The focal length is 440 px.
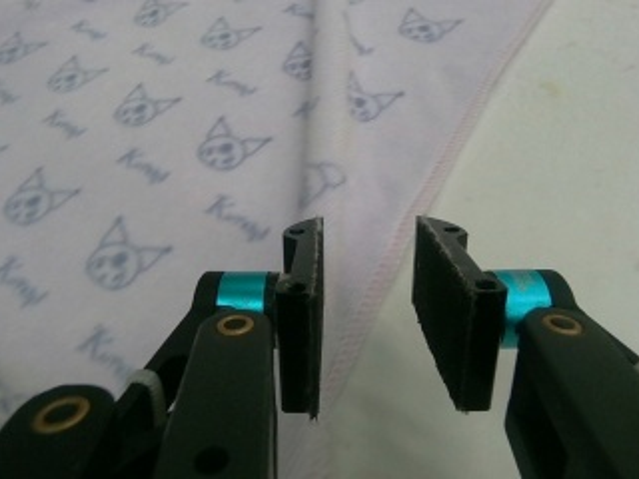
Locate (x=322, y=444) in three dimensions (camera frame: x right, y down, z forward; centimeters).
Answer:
(0.1, 5.6, 11.9)

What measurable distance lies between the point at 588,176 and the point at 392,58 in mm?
100

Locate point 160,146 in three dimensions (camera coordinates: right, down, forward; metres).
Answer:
(-0.068, -0.040, 0.187)

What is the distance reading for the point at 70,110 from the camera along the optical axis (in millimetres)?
208

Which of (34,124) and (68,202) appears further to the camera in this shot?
(34,124)

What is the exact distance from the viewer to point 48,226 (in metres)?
0.17

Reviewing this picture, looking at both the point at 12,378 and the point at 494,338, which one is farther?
the point at 12,378

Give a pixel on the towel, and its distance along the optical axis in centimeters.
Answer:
(150, 130), 19.3 centimeters

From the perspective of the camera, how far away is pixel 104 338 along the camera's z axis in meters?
0.14

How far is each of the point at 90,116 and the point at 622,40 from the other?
244mm

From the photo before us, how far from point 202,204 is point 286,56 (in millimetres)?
92

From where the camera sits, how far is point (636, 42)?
0.19 meters

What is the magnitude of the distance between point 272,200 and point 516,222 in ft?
0.28

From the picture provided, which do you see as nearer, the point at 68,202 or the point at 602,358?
the point at 602,358

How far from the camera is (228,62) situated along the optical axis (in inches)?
8.42

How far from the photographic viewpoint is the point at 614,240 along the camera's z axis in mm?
139

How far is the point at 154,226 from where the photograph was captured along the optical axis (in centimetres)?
16.4

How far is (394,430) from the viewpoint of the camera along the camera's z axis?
117 millimetres
